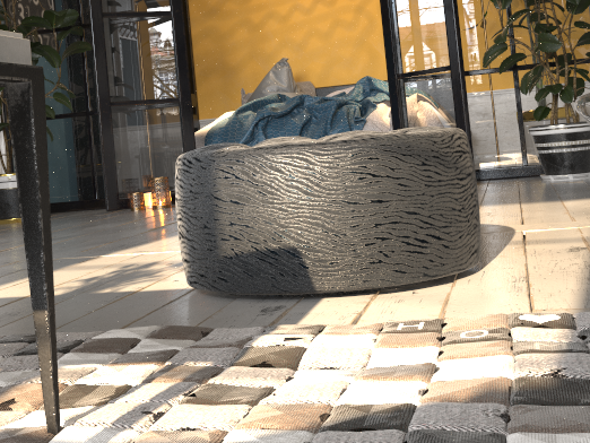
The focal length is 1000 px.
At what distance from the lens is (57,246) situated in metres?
4.02

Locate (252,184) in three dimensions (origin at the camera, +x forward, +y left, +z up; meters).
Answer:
(2.17, 0.09, 0.08)

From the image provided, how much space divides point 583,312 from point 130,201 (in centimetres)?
454

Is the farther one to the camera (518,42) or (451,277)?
(518,42)

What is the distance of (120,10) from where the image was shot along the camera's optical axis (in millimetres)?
6038

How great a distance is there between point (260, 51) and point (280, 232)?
6.93 m

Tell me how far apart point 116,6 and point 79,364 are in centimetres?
473

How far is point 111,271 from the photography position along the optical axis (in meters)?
3.01

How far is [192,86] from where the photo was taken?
894 cm

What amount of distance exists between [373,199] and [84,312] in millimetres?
705

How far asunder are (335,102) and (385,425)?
5.61 m

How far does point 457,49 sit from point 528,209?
1866mm

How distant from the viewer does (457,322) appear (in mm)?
1710

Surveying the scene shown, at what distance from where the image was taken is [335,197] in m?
2.14

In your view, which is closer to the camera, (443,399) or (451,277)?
(443,399)

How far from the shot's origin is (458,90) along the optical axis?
18.2ft

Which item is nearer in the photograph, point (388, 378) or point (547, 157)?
point (388, 378)

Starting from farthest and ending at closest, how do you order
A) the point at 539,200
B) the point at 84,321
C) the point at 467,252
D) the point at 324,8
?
the point at 324,8
the point at 539,200
the point at 467,252
the point at 84,321

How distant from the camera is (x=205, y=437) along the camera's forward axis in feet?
3.84

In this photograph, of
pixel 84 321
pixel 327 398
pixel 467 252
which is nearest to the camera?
pixel 327 398

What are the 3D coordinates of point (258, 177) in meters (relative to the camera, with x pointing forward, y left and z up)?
(2.17, 0.08, 0.09)

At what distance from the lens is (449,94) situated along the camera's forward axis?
5644 mm

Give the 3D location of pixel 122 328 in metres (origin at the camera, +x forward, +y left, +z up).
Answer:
(2.04, 0.35, -0.21)
